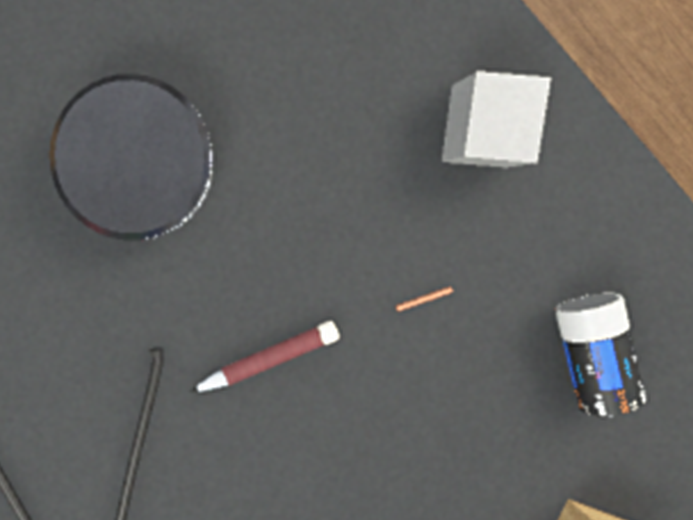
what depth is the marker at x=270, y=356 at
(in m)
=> 0.383 m
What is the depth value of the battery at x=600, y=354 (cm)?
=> 39.5 cm
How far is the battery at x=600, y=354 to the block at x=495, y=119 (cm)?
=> 13.8 cm
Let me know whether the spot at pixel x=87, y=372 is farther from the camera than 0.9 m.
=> no
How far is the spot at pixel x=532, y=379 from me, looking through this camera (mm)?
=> 423 mm
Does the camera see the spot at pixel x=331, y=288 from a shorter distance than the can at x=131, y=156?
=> no
